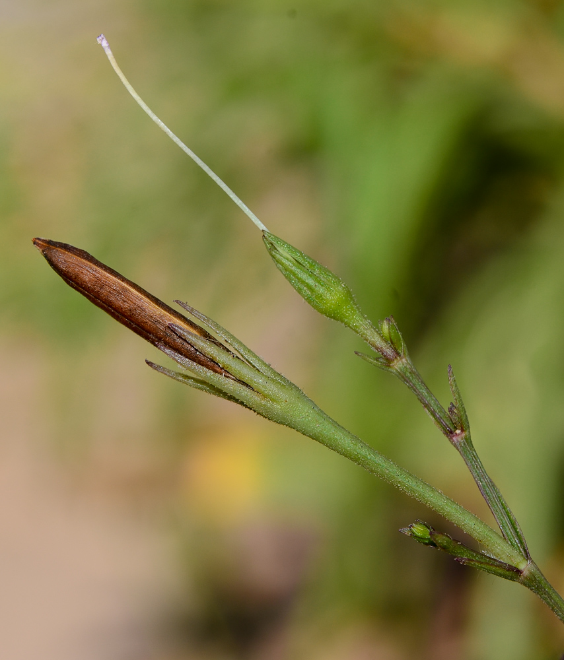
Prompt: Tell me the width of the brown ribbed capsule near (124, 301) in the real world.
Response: Around 0.2 centimetres.

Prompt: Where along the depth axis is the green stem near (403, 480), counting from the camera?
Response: Around 5.2 centimetres.

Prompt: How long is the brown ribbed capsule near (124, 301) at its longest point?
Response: Around 1.4 centimetres.

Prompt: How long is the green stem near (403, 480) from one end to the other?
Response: Around 1.6 centimetres.

